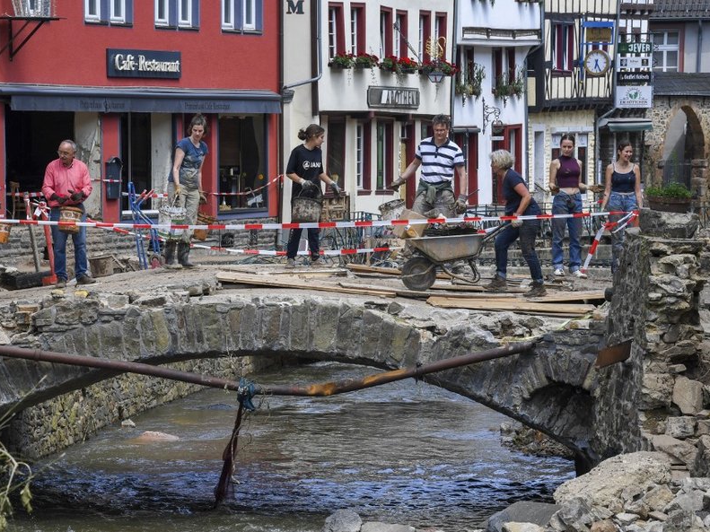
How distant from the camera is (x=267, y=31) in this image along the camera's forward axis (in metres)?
33.0

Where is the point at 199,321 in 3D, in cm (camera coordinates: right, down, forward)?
(-145, 52, 1480)

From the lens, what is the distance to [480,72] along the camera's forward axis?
1675 inches

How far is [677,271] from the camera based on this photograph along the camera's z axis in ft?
41.3

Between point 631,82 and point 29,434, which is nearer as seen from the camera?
point 29,434

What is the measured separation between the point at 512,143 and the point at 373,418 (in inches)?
960

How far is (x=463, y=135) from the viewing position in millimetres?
42298

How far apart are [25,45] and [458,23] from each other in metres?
16.4

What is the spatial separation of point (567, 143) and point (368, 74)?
1741cm

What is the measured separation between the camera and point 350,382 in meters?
14.4

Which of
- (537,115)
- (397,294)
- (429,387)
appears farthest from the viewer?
(537,115)

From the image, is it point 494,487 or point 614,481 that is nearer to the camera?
point 614,481

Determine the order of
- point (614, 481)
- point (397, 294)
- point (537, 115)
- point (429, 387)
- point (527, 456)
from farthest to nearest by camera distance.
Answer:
point (537, 115) → point (429, 387) → point (527, 456) → point (397, 294) → point (614, 481)

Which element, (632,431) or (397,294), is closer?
(632,431)

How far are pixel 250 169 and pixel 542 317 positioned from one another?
64.0 feet

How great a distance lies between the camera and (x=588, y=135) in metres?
48.7

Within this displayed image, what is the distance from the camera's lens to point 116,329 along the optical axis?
48.5ft

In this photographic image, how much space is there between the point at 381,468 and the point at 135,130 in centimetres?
1361

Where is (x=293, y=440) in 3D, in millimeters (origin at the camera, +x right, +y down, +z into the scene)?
(-778, 2231, 20270)

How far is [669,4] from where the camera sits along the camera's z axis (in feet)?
171

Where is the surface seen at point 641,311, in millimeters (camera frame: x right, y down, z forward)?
(2276, 364, 12629)

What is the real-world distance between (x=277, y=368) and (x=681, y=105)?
28419mm

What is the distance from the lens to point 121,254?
2644 centimetres
